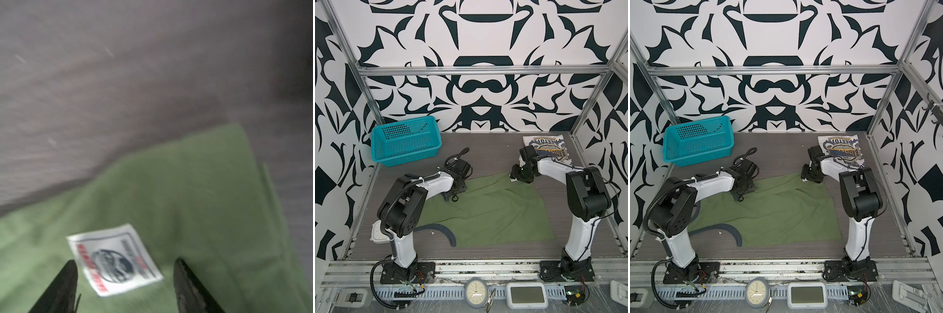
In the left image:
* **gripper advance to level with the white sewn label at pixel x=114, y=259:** 0.6 cm
